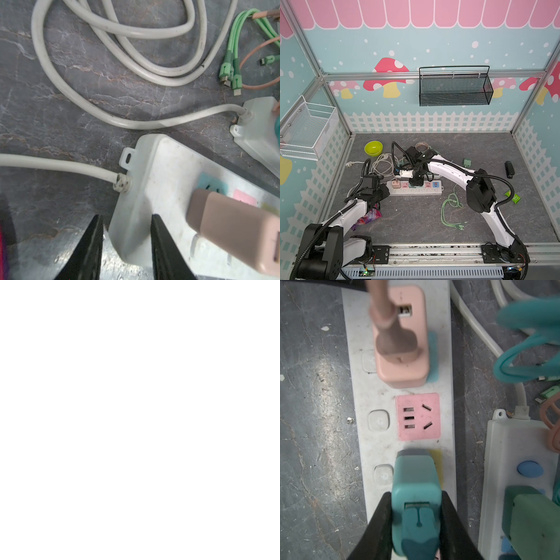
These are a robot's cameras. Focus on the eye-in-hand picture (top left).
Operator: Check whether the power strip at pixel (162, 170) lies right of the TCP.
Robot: Yep
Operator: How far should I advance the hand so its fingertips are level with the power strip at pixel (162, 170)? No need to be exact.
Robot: About 2cm
